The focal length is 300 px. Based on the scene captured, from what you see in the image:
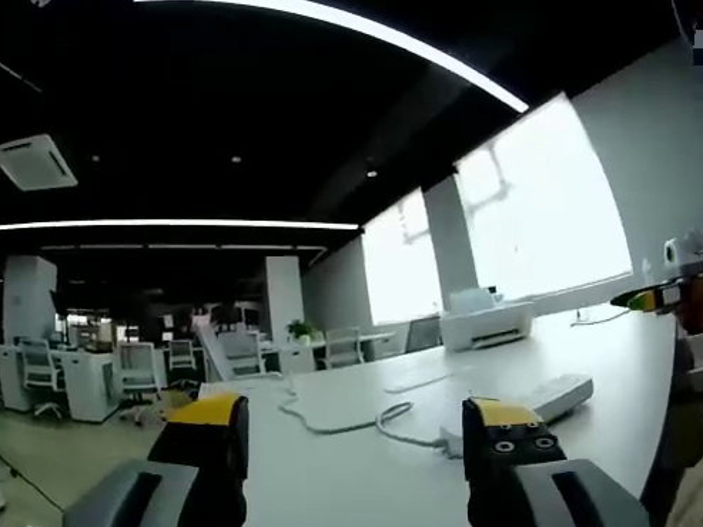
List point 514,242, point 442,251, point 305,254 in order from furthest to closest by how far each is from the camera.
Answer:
point 305,254, point 442,251, point 514,242

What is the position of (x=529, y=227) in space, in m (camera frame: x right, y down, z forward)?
(1.753, -0.356, 2.563)

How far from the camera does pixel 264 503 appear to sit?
0.22 m

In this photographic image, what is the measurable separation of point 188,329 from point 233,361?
10.901ft

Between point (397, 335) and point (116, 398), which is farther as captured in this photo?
point (397, 335)

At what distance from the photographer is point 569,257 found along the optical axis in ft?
7.20

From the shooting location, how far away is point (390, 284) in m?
4.56

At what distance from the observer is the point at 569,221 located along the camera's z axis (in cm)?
218.7

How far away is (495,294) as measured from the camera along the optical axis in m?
2.57

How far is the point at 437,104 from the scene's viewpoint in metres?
2.53

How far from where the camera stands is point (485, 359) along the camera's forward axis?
896 millimetres

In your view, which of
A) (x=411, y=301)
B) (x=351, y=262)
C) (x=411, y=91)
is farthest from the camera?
(x=351, y=262)

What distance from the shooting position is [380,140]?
9.983 ft

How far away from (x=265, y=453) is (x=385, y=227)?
14.529ft

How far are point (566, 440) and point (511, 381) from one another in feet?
1.17

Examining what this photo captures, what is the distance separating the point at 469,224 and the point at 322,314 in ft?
13.46

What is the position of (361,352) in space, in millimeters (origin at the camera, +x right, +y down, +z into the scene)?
(125, 1106, 3612)

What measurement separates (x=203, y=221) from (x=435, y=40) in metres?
3.54

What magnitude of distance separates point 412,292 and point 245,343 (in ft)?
7.62

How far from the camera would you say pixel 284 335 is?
18.469 ft

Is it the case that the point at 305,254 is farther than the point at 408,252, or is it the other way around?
the point at 305,254

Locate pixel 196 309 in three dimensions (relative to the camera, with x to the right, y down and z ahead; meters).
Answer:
(-3.181, 0.952, 5.506)

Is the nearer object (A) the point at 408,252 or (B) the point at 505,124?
(B) the point at 505,124
